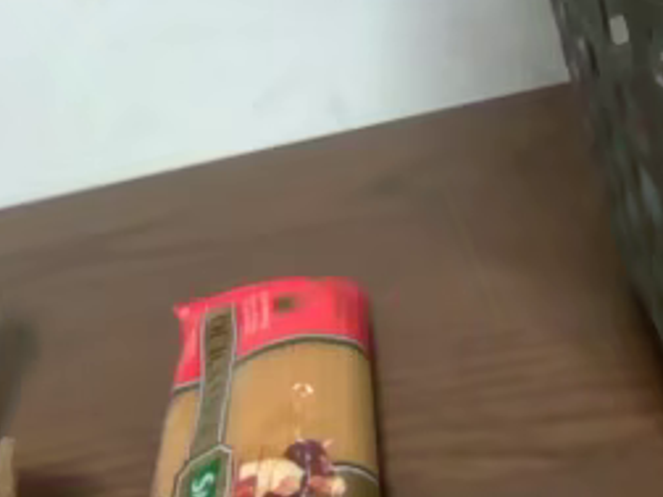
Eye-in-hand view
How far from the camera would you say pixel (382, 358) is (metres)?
0.396
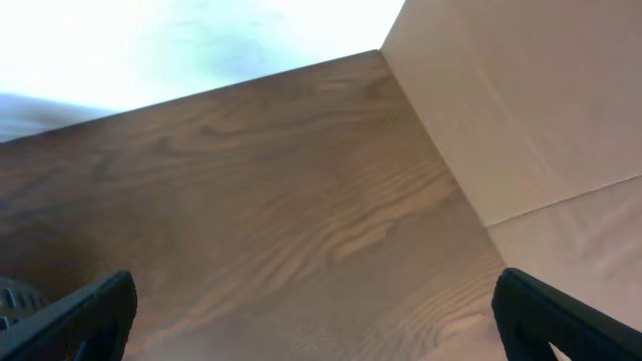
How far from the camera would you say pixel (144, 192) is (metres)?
0.490
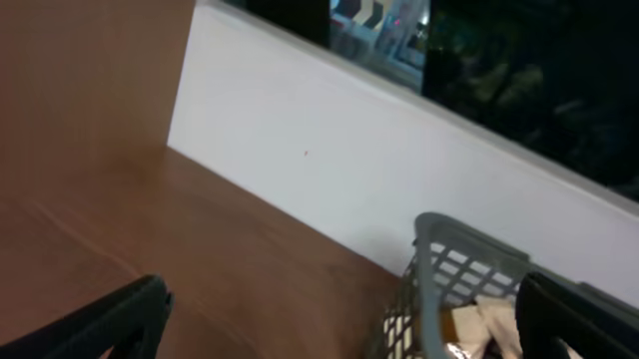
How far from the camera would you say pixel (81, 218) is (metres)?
0.561
